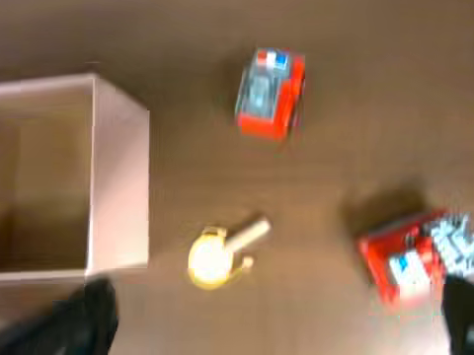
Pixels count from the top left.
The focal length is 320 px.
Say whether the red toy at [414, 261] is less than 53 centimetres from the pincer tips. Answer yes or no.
yes

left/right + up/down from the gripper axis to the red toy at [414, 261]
right: 12.2 centimetres; down: 10.9 centimetres

